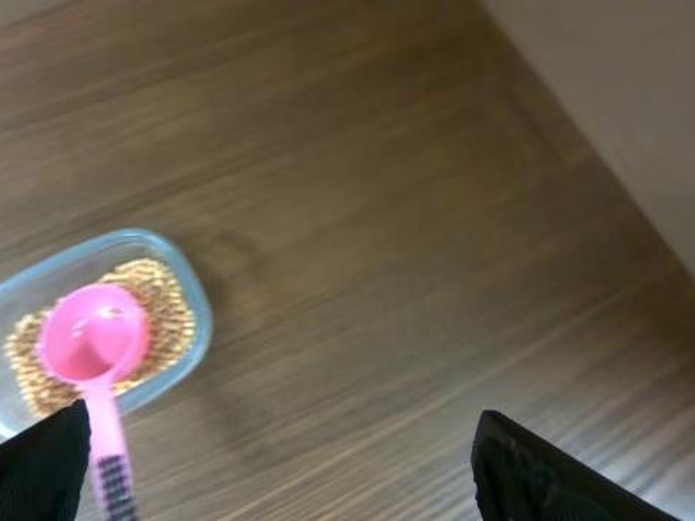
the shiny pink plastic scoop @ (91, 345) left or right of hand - left
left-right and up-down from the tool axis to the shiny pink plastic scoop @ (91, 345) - left 140 millimeters; down 127 millimeters
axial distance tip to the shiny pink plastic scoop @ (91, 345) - 212 millimeters
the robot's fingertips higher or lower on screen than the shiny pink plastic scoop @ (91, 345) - lower
